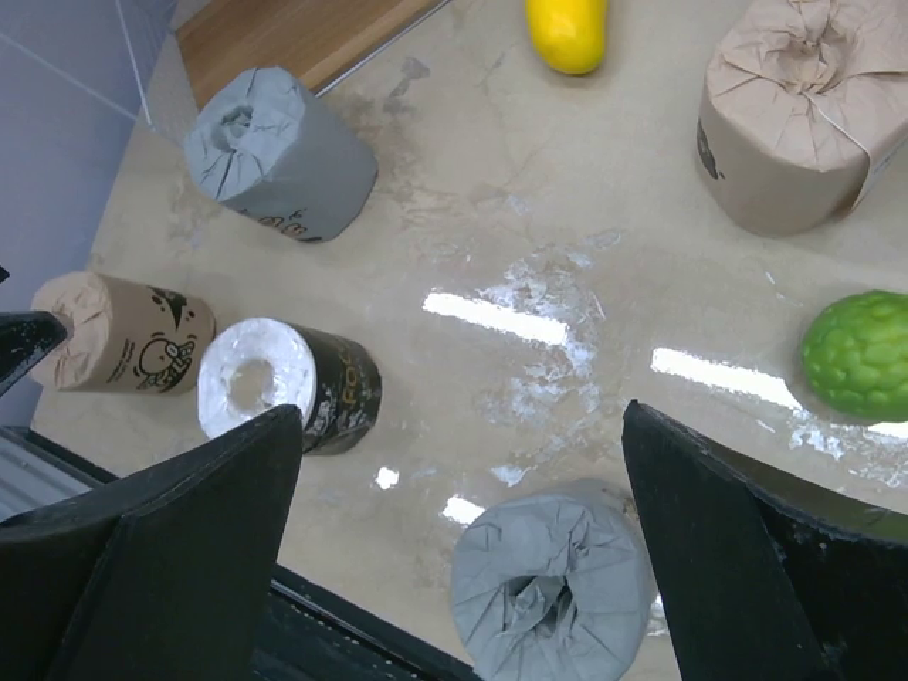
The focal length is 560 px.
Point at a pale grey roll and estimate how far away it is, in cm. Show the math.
Position in the image: (273, 155)
Edge pixels: (237, 210), (327, 108)
Size in pixels = sqrt((327 - 237)**2 + (210 - 108)**2) = 136 px
True size ~ 10.5 cm
Distance = focal length * true size / size in pixels = 560 * 10.5 / 136 = 43.2 cm
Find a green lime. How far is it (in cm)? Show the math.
Position in the image: (856, 344)
Edge pixels: (854, 295), (854, 414)
Size in pixels = 414 - 295 = 119 px
True size ~ 6.7 cm
Distance = focal length * true size / size in pixels = 560 * 6.7 / 119 = 31.5 cm
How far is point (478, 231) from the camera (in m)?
0.456
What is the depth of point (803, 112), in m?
0.277
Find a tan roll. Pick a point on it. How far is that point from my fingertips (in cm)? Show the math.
Where the fingertips would meet: pixel (460, 416), depth ~ 14.9 cm
Tan roll: pixel (139, 336), depth ~ 46.1 cm
Ahead = object depth - fingertip depth = 46.1 - 14.9 = 31.2 cm
Right of the fingertips ~ -27.0 cm
Down from the fingertips ~ -2.8 cm
Straight-line distance = sqrt(ahead**2 + right**2 + down**2) = sqrt(31.2**2 + (-27.0)**2 + (-2.8)**2) = 41.4 cm
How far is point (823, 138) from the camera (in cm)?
27.2
